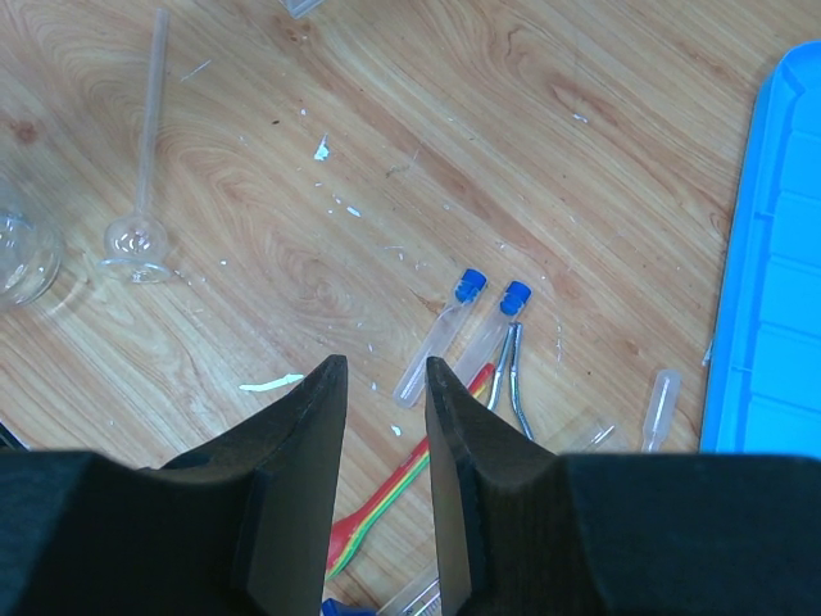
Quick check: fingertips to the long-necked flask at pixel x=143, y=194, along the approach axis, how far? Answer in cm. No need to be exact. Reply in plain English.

Along the tool axis, the long-necked flask at pixel x=143, y=194 sits beyond the tool tip by 14 centimeters.

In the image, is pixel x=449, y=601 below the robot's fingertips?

Yes.

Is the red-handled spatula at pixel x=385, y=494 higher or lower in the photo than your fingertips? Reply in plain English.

The red-handled spatula at pixel x=385, y=494 is lower in the photo.

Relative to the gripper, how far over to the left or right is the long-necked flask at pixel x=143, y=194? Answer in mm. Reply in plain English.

Lining my fingers up with the long-necked flask at pixel x=143, y=194 takes a sideways move of 140 millimeters to the left.

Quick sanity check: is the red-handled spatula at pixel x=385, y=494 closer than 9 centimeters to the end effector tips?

No.

